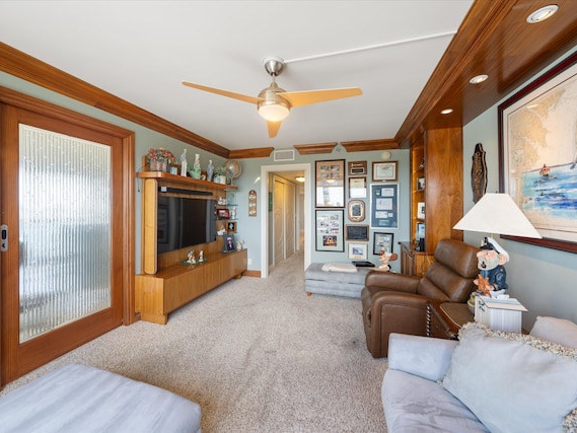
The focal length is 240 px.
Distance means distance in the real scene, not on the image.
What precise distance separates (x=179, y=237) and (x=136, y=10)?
8.29 feet

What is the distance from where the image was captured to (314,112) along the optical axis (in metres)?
2.72

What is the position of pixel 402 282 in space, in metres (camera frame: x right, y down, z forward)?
(1.22, 0.71, 2.54)

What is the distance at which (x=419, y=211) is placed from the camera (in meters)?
3.48

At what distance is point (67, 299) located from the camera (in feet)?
7.14

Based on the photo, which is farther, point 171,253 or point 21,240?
point 171,253

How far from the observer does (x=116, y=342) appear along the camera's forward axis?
233 cm

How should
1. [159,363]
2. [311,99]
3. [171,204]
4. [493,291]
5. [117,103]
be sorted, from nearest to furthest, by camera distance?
[493,291] < [311,99] < [159,363] < [117,103] < [171,204]

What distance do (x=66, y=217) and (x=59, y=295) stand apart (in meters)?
0.70

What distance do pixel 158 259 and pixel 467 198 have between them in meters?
3.74

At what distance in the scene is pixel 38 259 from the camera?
196 centimetres

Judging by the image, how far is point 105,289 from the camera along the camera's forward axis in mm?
2508

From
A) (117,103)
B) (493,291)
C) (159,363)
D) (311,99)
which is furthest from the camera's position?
(117,103)

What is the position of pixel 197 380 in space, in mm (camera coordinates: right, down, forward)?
(-700, 1258, 1813)

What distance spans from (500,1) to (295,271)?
181 inches

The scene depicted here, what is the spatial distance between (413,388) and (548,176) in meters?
1.52

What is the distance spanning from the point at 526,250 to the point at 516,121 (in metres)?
0.97

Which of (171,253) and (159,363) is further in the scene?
(171,253)

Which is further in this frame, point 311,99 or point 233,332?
point 233,332

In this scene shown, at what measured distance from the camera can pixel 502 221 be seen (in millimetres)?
1300

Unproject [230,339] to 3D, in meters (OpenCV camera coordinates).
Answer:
(-0.59, 1.24, 2.39)

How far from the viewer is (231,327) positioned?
2.63 meters

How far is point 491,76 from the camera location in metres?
1.68
